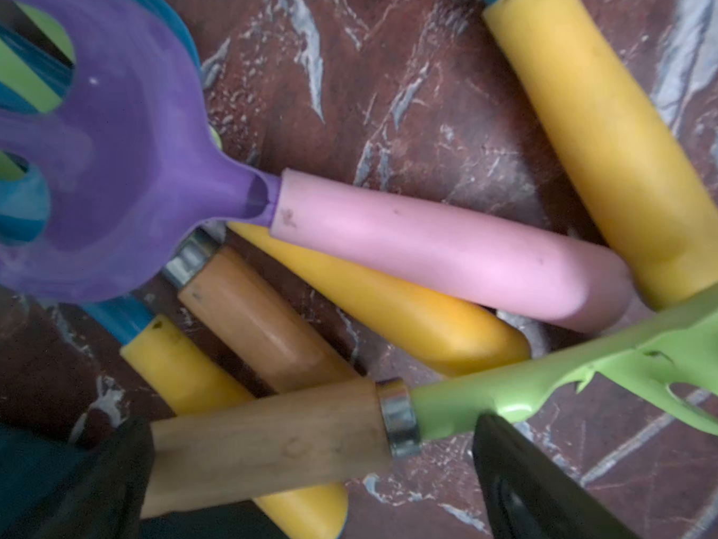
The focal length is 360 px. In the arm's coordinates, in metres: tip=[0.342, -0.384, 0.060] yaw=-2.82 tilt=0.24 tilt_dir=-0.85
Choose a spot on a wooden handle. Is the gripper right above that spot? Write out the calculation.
Wooden handle: pixel (233, 301)
Spot straight below the gripper: (313, 426)
Gap right in the image ≈ -0.027 m
Gap up in the image ≈ 0.025 m
Image right, in the arm's axes = (cos(yaw), sin(yaw)) = (cos(-2.82), sin(-2.82)) = (-0.949, -0.316)
Image up, in the arm's axes = (-sin(yaw), cos(yaw)) = (0.316, -0.949)
Move = gap right * image right + gap up * image up = -0.027 * (-0.949, -0.316) + 0.025 * (0.316, -0.949) = (0.034, -0.015) m
Target = tip + move = (0.342, -0.384) + (0.034, -0.015) = (0.376, -0.399) m
Length of the move = sqrt(0.034^2 + (-0.015)^2) = 0.037 m
Lined up (within 0.02 m)? 0.037 >= 0.02, so no
